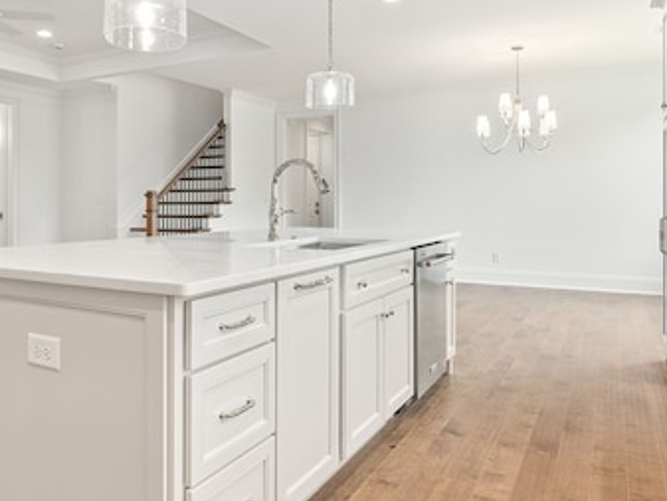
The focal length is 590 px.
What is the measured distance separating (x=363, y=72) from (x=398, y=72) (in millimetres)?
420

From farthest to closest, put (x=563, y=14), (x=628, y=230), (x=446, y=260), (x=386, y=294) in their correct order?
(x=628, y=230) → (x=563, y=14) → (x=446, y=260) → (x=386, y=294)

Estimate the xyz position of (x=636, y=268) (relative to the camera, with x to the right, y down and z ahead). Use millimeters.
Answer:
(3421, 180, 7142)

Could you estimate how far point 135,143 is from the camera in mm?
7744

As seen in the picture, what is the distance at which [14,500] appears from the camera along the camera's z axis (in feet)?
5.28

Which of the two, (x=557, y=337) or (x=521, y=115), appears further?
(x=521, y=115)

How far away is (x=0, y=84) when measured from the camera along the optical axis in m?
6.96

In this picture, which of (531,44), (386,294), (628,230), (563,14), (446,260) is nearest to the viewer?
(386,294)

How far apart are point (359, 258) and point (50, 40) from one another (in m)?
5.34

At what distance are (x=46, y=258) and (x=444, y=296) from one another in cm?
238

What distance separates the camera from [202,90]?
29.5ft

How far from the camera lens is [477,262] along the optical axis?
25.8 feet

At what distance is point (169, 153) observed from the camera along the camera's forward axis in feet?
27.6

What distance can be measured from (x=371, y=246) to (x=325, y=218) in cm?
660

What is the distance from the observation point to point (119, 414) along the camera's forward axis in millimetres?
1420

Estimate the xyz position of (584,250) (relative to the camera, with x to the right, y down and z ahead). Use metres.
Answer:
(2.94, -0.02, 7.34)

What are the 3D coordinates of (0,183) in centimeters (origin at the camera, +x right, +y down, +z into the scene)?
(-436, -88, 730)

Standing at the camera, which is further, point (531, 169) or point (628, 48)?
point (531, 169)

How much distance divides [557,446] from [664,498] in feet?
1.66

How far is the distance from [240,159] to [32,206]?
286 centimetres

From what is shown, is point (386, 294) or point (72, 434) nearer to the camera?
point (72, 434)

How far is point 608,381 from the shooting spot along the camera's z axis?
3.77 m

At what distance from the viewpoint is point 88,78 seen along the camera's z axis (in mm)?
6780
